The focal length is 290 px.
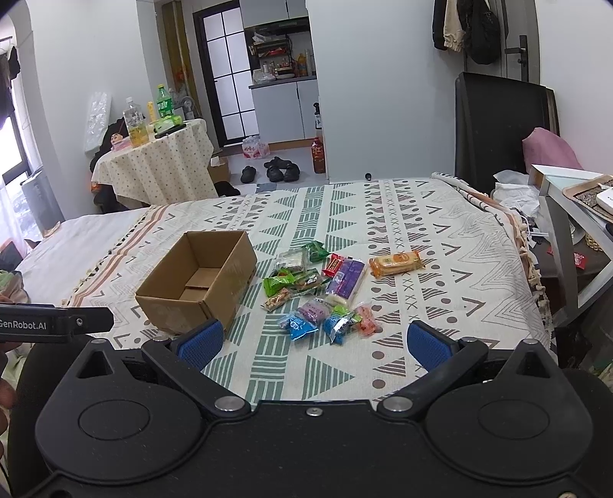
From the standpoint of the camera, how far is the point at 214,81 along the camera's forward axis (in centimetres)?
289.8

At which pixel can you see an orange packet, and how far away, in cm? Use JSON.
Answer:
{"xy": [397, 262], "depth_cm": 50.6}

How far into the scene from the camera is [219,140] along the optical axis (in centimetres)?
338.2

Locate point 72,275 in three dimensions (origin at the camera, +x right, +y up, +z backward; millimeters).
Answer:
(-780, -78, -671)

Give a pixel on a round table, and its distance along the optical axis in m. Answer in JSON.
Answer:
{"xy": [153, 169], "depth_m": 1.000}

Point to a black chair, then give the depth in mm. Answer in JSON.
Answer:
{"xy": [502, 130], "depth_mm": 672}

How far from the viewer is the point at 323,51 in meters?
1.375

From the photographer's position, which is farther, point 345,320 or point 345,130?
point 345,130

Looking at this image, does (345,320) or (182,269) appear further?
(182,269)

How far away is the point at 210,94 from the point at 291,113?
1220mm

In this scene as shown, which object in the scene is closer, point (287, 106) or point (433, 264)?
point (433, 264)

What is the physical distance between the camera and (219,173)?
7.328 ft

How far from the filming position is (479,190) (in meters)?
0.715

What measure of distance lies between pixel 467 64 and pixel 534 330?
1.599 metres

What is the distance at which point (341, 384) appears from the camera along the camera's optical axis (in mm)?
353

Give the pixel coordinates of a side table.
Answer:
(575, 215)

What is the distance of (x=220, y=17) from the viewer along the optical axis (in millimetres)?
2372

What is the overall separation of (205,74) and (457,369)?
3.760 m

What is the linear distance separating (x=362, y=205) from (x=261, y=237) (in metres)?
0.277

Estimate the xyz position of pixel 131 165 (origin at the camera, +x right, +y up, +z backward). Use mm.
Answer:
(-753, 354, -964)

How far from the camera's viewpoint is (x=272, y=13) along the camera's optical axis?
2.080 m
